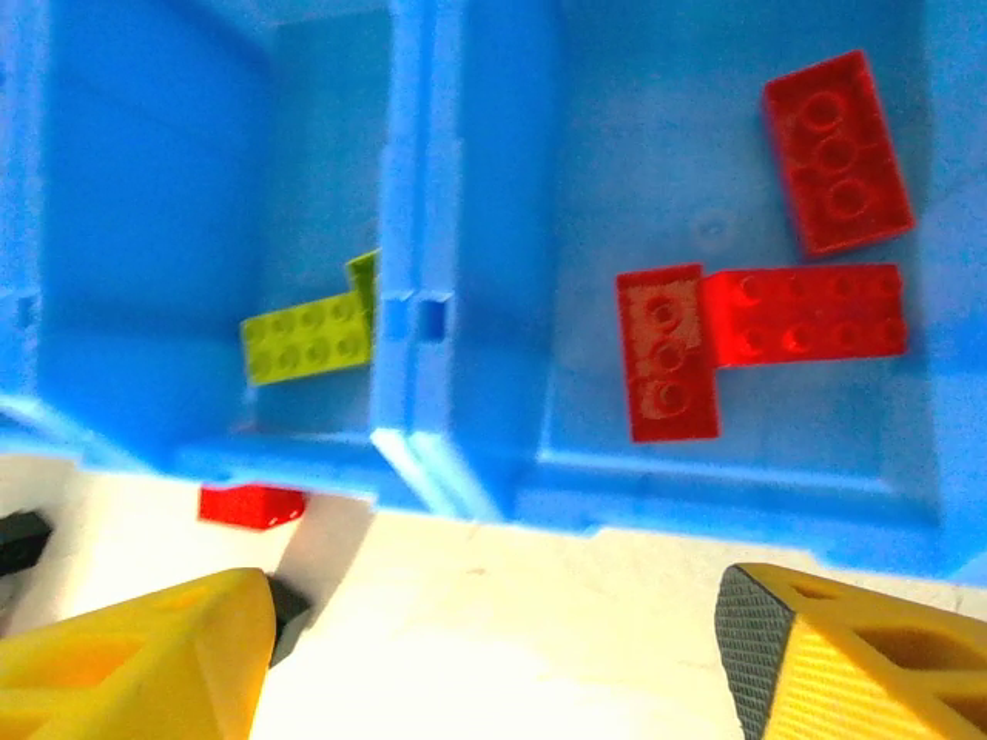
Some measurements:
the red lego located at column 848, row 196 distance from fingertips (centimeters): 19.7
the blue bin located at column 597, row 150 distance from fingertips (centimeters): 21.4
